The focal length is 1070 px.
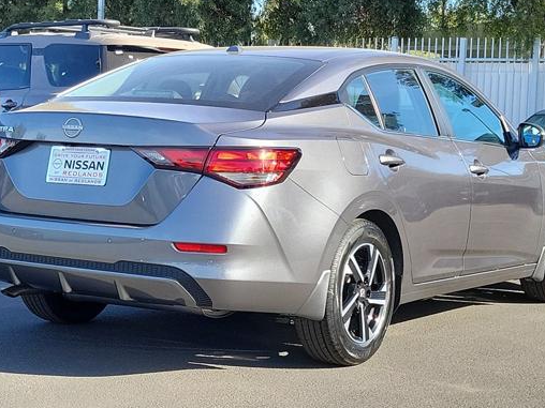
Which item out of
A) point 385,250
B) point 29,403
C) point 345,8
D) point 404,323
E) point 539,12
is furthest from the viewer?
point 345,8

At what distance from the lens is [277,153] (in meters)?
4.81

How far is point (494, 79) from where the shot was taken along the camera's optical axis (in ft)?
68.9

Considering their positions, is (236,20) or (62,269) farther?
(236,20)

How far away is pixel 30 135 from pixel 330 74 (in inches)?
60.7

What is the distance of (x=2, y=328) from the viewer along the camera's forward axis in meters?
6.06

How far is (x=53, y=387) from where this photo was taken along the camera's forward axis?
15.9ft

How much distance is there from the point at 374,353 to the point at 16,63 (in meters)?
6.54

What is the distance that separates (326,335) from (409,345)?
97 cm

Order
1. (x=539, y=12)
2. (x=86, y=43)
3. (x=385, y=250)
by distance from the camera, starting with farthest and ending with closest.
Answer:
(x=539, y=12)
(x=86, y=43)
(x=385, y=250)

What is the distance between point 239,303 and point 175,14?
28.3 metres

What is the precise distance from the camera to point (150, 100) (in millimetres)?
5263

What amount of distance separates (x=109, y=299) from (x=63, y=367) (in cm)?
50

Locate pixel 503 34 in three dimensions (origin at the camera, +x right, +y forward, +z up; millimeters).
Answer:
(5699, 26317, 4178)

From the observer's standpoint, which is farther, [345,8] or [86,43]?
[345,8]

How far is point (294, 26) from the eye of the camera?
32195mm

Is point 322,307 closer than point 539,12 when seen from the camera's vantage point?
Yes

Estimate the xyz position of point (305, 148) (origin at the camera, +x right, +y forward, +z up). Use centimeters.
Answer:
(15, 494, 26)

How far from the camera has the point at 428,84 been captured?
6247 millimetres

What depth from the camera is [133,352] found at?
18.2 ft

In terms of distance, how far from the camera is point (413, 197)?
18.5 feet

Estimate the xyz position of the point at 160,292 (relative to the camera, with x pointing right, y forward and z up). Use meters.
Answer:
(-0.50, 4.76, -0.40)

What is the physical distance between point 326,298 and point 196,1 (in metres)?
26.7
